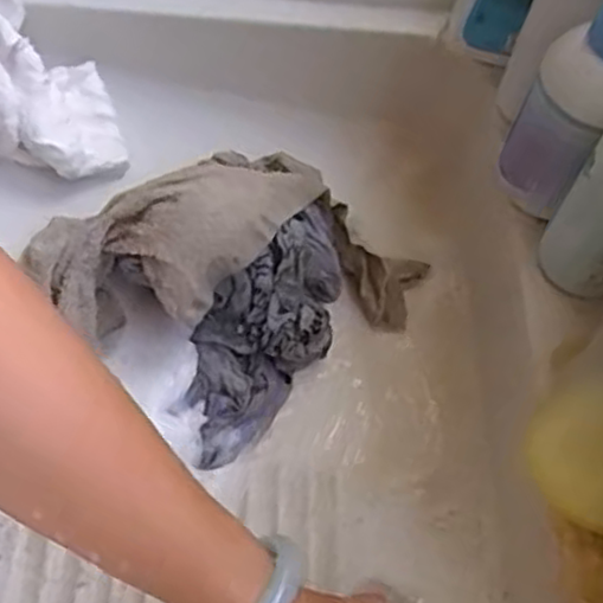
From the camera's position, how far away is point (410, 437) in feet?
1.996

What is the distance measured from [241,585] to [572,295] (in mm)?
312

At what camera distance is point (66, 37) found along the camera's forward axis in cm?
70.2

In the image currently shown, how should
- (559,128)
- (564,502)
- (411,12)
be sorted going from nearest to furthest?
(564,502)
(559,128)
(411,12)

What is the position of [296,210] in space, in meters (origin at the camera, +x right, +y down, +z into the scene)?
(-0.003, -0.064, 0.585)

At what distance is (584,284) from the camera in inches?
21.66

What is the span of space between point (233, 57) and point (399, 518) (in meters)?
0.411

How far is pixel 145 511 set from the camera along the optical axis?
350 millimetres

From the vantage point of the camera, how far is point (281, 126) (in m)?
0.752

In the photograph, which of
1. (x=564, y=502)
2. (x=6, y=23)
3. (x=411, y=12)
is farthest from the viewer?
(x=411, y=12)

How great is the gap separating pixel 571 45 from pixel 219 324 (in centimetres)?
29.6

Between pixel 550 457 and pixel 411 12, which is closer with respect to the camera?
pixel 550 457

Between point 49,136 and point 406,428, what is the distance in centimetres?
33.5

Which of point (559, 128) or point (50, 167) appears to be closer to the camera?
point (559, 128)

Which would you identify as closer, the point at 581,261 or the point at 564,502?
the point at 564,502

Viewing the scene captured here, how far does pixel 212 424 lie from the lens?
1.874ft

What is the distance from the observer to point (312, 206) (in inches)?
24.17

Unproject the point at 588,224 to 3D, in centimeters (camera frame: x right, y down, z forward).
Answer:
(17.8, -4.8, 51.9)

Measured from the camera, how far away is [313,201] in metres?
0.613

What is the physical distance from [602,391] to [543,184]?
0.642 feet

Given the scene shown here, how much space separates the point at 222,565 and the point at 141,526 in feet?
0.132

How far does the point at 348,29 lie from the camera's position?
714 millimetres

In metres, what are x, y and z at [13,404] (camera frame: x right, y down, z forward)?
(-0.114, 0.041, 0.332)
